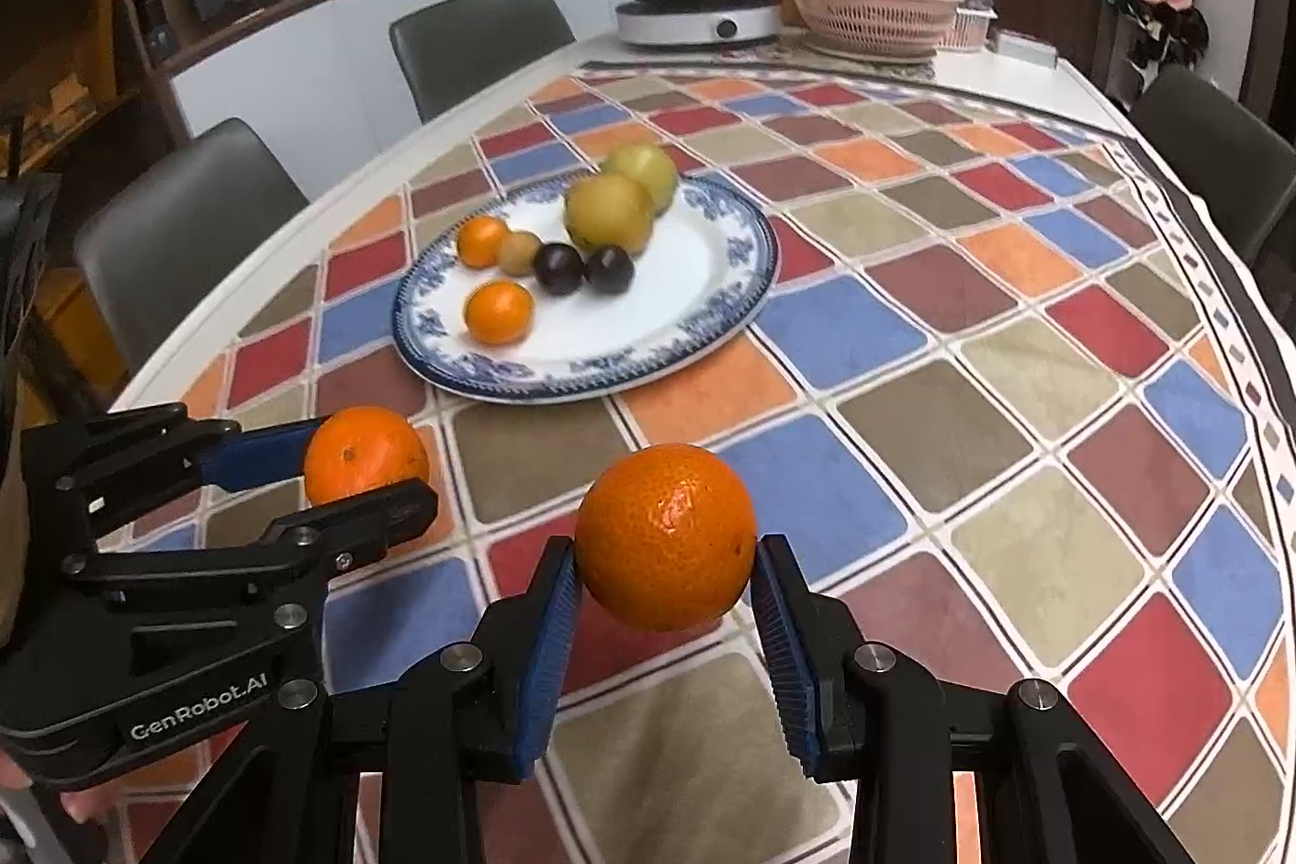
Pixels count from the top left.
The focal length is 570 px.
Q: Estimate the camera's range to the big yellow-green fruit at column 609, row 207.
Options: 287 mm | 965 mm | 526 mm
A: 287 mm
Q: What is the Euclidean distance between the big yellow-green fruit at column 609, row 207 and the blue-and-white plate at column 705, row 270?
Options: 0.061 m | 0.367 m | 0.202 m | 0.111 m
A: 0.061 m
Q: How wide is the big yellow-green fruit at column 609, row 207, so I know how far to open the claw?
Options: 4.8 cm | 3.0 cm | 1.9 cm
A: 4.8 cm
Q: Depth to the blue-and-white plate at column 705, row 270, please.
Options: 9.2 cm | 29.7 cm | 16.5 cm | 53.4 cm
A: 29.7 cm
